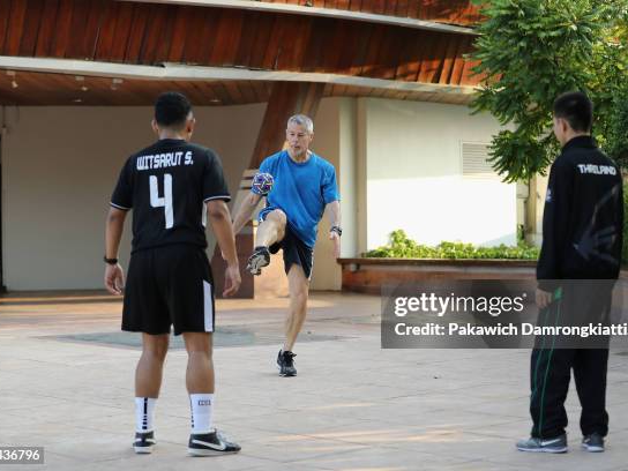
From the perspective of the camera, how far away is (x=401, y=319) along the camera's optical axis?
15.9 m

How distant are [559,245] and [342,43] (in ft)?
43.1

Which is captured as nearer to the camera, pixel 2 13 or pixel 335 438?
pixel 335 438

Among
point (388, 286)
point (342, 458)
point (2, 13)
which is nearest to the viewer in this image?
point (342, 458)

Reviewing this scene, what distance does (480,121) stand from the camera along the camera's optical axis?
75.9ft

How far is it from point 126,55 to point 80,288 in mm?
7284

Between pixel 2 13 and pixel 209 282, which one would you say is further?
pixel 2 13

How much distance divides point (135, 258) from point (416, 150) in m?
16.0

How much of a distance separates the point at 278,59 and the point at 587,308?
41.6ft

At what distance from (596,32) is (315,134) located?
6525 mm

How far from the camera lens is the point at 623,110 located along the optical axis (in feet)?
42.5

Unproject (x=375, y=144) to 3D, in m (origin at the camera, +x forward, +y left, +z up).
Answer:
(21.53, -1.12, 1.64)

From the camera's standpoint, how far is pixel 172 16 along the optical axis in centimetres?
1763

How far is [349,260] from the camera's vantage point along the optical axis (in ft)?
69.9

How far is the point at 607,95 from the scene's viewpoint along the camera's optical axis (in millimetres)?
16691

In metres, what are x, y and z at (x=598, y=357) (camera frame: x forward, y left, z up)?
(6.43, -1.54, -0.66)

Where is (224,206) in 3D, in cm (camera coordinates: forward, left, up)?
(643, 48, 16)

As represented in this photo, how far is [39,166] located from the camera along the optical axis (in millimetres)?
23391

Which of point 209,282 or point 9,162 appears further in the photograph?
point 9,162

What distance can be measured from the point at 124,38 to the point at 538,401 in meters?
12.5

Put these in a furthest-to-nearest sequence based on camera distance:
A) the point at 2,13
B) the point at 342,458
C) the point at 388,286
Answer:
the point at 388,286
the point at 2,13
the point at 342,458

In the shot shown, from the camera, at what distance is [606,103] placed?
55.1 feet

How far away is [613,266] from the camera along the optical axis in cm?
645
